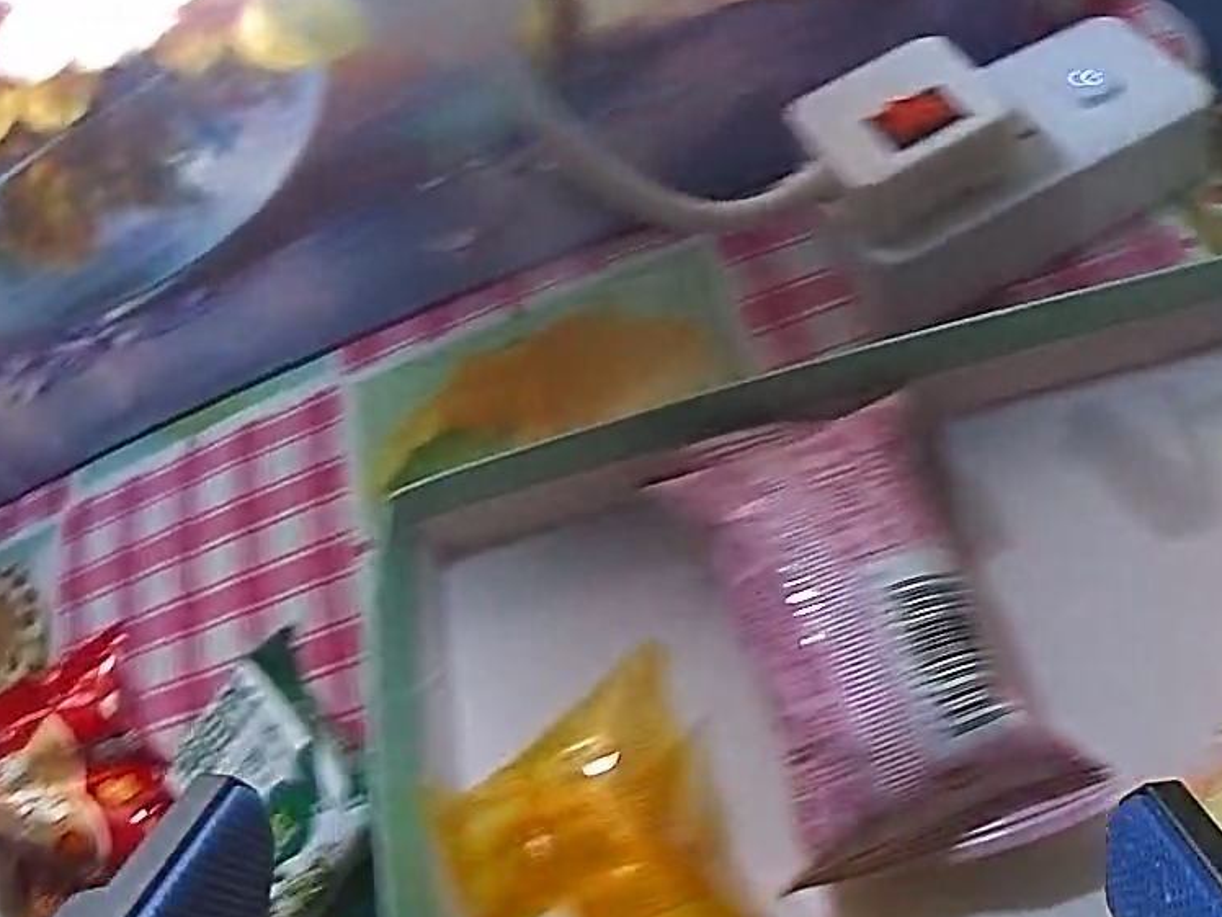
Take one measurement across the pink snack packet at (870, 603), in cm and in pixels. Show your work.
Actual size ≈ 9.4 cm
Edge pixels: (808, 425), (960, 858)
Apparent size = √((960 - 808)² + (858 - 425)²) = 459 px
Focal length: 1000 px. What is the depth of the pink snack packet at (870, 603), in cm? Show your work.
Distance = focal length · actual size / apparent size = 1000 · 9.4 / 459 = 20.5 cm
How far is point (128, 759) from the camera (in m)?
0.239
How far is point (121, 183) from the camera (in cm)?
25.5
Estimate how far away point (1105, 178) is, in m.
0.239
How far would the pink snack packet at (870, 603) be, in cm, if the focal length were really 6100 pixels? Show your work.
Distance = focal length · actual size / apparent size = 6100 · 9.4 / 459 = 124.9 cm
